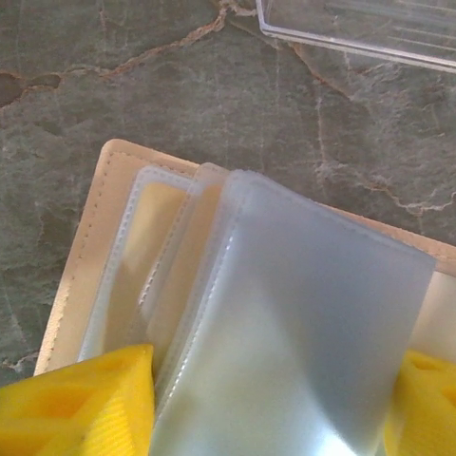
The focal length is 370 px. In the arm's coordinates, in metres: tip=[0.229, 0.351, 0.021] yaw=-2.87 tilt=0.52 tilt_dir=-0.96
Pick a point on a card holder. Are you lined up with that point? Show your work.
Card holder: at (292, 337)
Spot straight below the gripper: (270, 361)
Gap right in the picture ≈ 0.006 m
Gap up in the picture ≈ 0.007 m
Picture right, in the arm's axes = (cos(yaw), sin(yaw)) = (cos(-2.87), sin(-2.87)) = (-0.963, -0.268)
Picture up, in the arm's axes = (-sin(yaw), cos(yaw)) = (0.268, -0.963)
Move = gap right · picture right + gap up · picture up = 0.006 · (-0.963, -0.268) + 0.007 · (0.268, -0.963) = (-0.004, -0.008) m
Goal = tip + move = (0.229, 0.351) + (-0.004, -0.008) = (0.225, 0.343) m
Distance to move = √((-0.004)² + (-0.008)²) = 0.009 m
Lined up (within 0.02 m)? 0.009 < 0.02, so yes
